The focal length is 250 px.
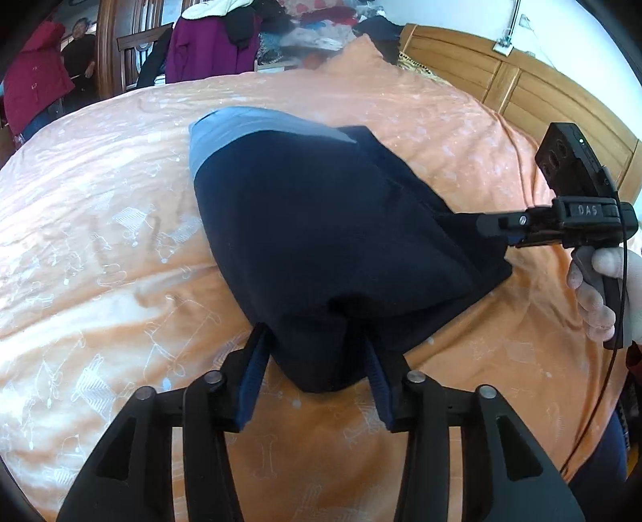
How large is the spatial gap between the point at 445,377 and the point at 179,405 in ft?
0.51

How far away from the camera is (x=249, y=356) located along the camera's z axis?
9.3 cm

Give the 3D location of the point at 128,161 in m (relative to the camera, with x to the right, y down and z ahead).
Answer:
(-0.273, -0.157, 0.256)

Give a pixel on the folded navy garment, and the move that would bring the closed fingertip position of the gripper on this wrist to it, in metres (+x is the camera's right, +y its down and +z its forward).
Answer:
(321, 241), offset (0.003, -0.052, 0.015)

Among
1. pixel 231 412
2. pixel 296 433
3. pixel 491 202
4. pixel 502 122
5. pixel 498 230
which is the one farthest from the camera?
pixel 502 122

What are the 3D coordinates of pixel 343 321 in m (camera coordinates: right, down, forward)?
(0.014, 0.027, 0.128)

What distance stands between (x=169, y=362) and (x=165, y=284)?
0.06 meters

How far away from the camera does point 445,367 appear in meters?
0.14

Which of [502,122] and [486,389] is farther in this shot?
[502,122]

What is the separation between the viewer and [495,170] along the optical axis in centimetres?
41.0

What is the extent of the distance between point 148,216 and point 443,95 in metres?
0.93

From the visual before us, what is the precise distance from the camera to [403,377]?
7.8cm

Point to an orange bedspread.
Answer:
(100,225)

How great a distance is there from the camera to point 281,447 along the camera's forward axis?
0.11 m

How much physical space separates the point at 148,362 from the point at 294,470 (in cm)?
11.1

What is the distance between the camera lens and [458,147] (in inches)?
17.17

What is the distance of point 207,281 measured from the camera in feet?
0.56

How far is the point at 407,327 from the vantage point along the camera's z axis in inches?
5.93

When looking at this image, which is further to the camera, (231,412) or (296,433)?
(296,433)
